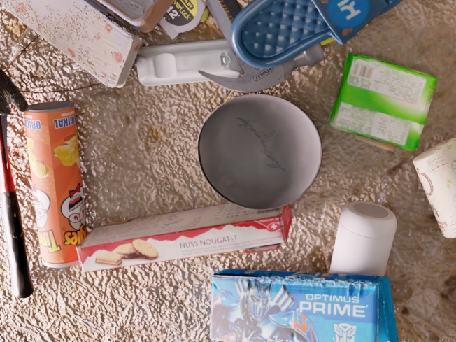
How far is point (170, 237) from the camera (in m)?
0.81
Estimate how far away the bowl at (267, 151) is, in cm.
78.8
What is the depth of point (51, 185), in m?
0.81
